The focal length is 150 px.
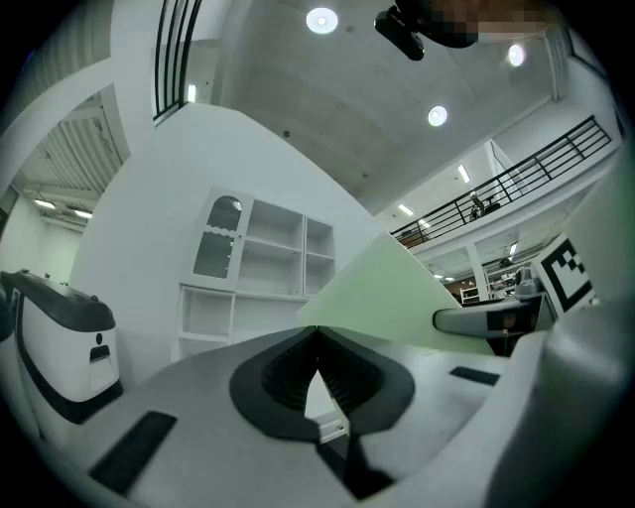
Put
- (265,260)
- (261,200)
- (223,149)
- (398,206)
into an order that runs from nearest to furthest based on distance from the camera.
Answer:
(261,200), (265,260), (223,149), (398,206)

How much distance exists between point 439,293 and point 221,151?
1936mm

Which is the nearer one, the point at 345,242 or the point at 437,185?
the point at 345,242

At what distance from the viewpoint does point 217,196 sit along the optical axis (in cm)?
81.8

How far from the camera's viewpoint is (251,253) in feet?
3.40

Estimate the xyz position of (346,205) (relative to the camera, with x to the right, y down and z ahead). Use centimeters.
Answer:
(39.5, -65.2, 196.2)

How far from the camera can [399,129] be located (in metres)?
3.56

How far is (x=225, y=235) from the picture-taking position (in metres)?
0.78

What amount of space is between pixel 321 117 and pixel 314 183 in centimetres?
352.2

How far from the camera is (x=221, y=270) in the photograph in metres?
0.72

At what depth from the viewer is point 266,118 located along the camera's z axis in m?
3.33

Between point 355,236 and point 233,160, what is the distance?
5.306 feet

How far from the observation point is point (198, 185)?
101.0cm

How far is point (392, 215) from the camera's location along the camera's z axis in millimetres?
5560

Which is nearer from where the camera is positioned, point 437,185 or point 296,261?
point 296,261

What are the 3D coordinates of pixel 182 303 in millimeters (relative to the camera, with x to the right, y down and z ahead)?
(-674, 246, 575)

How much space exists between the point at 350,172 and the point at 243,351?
6065 millimetres
